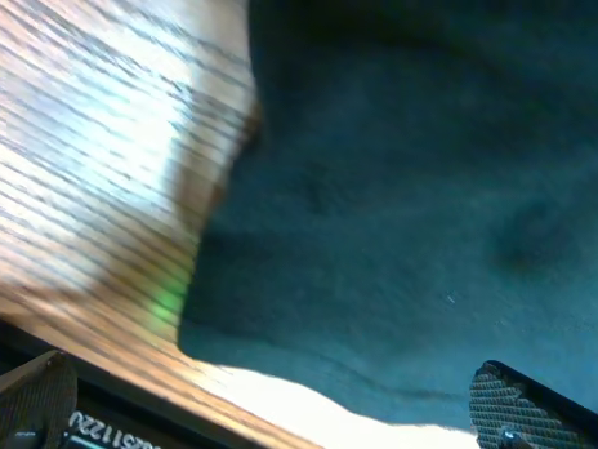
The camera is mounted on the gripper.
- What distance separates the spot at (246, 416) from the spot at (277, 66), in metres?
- Best guess: 0.145 m.
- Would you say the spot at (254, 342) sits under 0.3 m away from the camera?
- Yes.
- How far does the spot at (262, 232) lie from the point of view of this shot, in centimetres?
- About 11.5 cm.
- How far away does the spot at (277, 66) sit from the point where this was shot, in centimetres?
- About 8.7 cm.
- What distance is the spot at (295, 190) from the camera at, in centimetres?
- About 10.5 cm from the camera.
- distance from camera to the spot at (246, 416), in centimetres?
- Around 17.6 cm.
